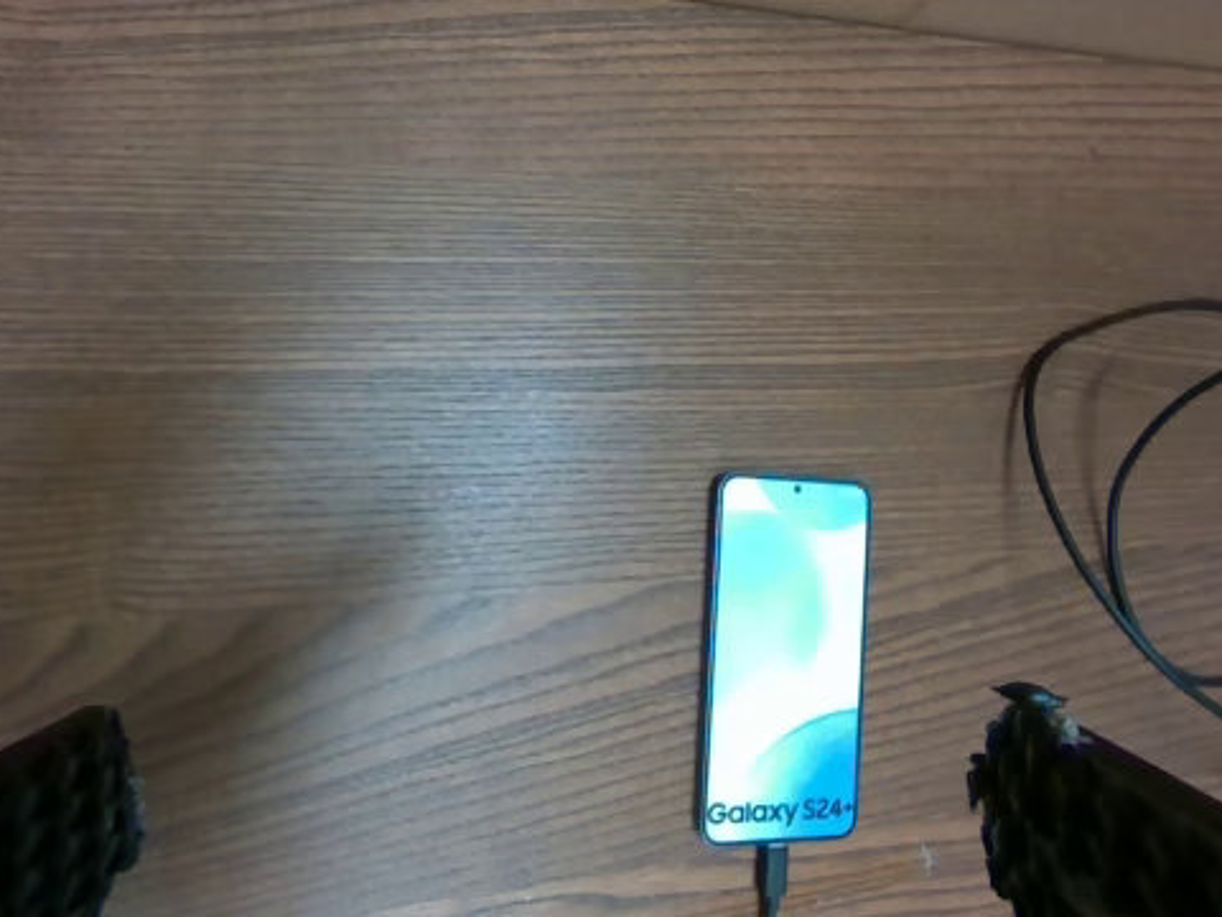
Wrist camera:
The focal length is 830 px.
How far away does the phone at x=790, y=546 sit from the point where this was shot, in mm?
The camera is 359 millimeters from the phone at x=790, y=546.

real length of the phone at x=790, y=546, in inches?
It measures roughly 6.2 inches.

